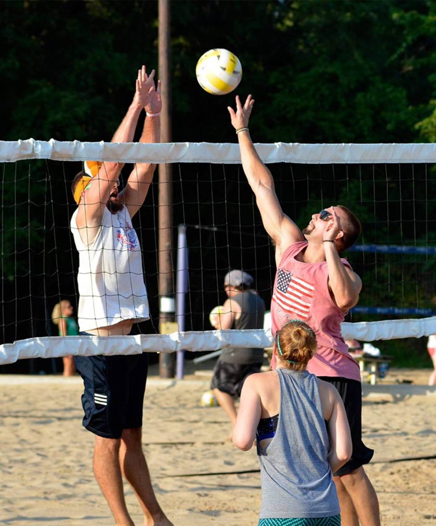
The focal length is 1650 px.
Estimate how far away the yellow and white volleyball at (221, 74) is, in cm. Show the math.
Edge pixels: (195, 72), (242, 72)
Real size ≈ 28.8 cm
Apparent size = 242 - 195 = 47 px
Distance = focal length · real size / apparent size = 1650 · 28.8 / 47 = 1011.1 cm
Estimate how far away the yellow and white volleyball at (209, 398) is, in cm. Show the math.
Edge pixels: (200, 401), (217, 401)
Real size ≈ 20.2 cm
Apparent size = 217 - 200 = 17 px
Distance = focal length · real size / apparent size = 1650 · 20.2 / 17 = 1960.6 cm
